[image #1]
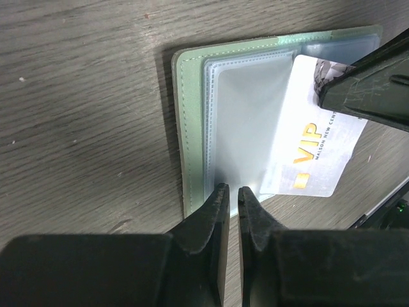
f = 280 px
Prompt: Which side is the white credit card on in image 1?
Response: right

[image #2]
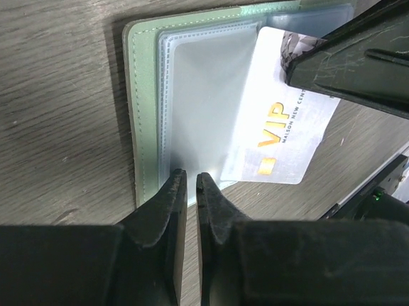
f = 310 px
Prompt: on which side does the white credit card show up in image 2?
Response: right

